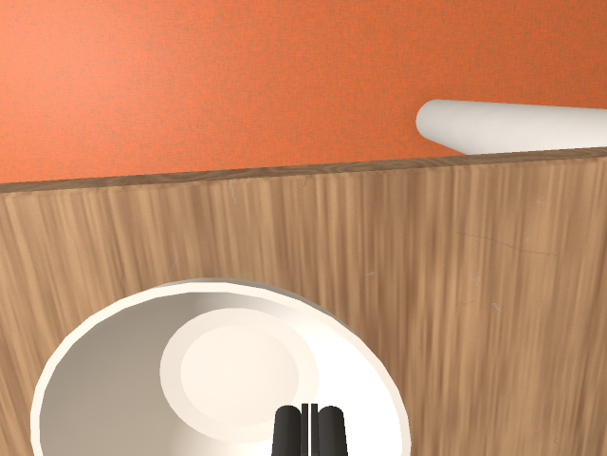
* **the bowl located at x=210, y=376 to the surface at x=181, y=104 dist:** 88.3 cm
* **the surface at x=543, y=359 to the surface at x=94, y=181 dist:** 20.6 cm
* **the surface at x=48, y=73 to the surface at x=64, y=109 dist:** 8.0 cm
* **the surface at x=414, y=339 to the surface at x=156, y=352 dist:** 10.9 cm
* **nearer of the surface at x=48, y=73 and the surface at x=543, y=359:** the surface at x=543, y=359
